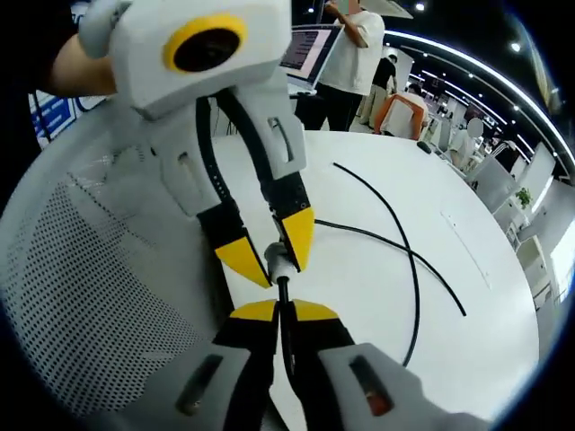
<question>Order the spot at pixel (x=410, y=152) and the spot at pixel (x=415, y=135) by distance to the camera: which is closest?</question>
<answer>spot at pixel (x=410, y=152)</answer>
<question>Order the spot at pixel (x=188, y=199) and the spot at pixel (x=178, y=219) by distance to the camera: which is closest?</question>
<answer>spot at pixel (x=188, y=199)</answer>
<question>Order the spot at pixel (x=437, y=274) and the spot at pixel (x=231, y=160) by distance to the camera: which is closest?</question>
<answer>spot at pixel (x=437, y=274)</answer>
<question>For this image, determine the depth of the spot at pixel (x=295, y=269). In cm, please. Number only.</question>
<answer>12.8</answer>
